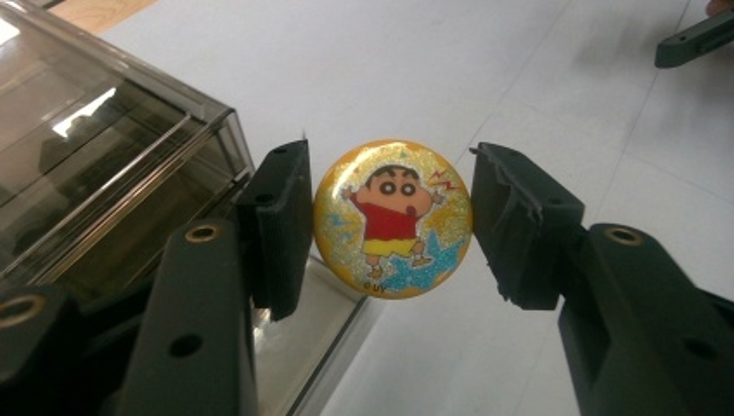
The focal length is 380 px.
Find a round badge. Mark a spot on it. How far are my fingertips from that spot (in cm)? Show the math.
Where the fingertips would meet: pixel (383, 191), depth ≈ 10.8 cm
Round badge: pixel (393, 203), depth ≈ 9.2 cm
Forward = object depth - fingertip depth = 9.2 - 10.8 = -1.6 cm
Right of the fingertips ≈ 0.2 cm
Down from the fingertips ≈ 0.4 cm
Distance = √(forward² + right² + down²) = √((-1.6)² + 0.2² + 0.4²) = 1.7 cm
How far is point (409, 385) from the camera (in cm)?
18.3
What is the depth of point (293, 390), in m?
0.178
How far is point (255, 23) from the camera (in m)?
0.318
